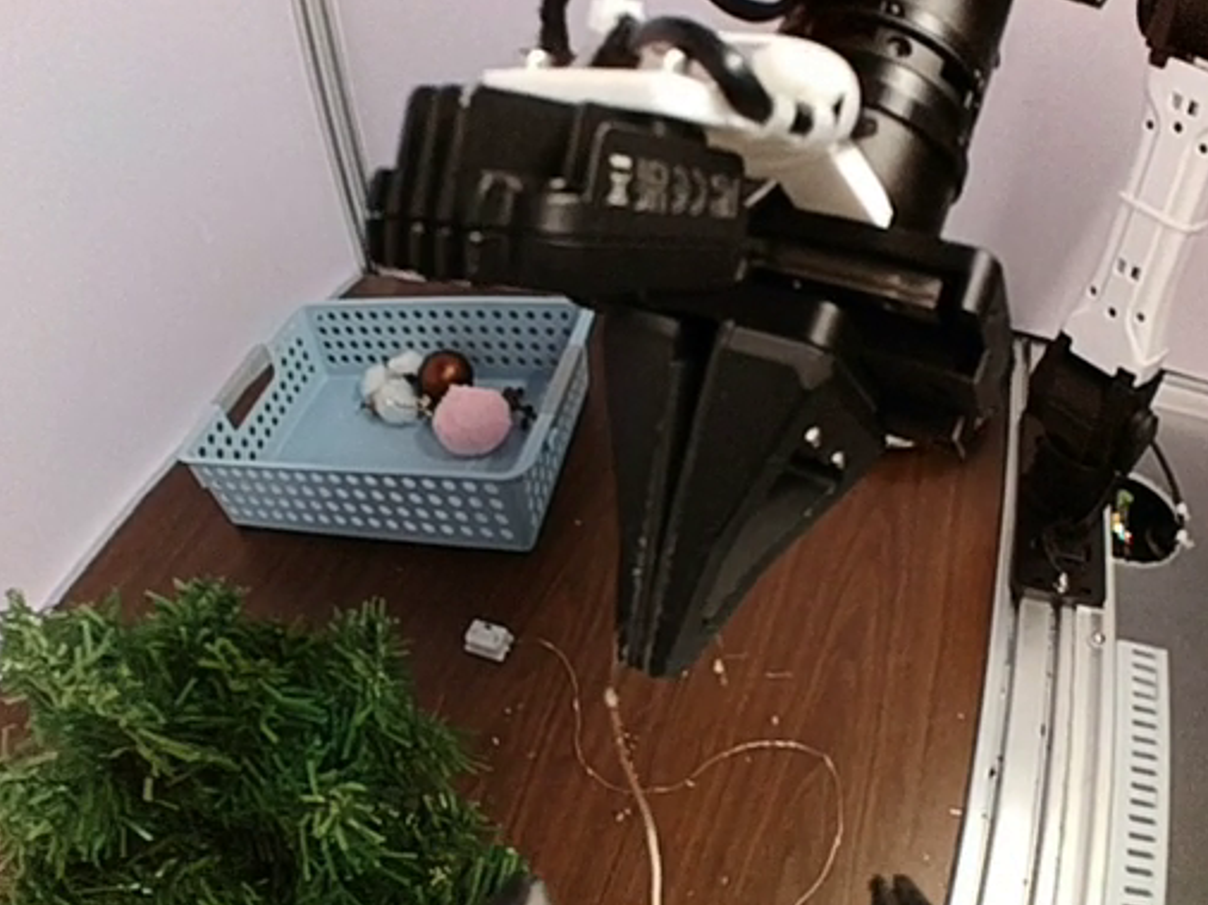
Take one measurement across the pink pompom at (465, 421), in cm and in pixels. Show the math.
Actual size ≈ 6.3 cm
Edge pixels: (433, 421), (512, 421)
Size in pixels = 512 - 433 = 79 px
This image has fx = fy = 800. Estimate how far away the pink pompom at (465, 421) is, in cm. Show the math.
Distance = focal length * actual size / size in pixels = 800 * 6.3 / 79 = 63.8 cm
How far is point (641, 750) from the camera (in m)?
0.453
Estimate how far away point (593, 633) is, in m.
0.511
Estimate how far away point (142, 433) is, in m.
0.627
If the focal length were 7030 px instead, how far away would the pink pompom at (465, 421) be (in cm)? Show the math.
Distance = focal length * actual size / size in pixels = 7030 * 6.3 / 79 = 560.6 cm
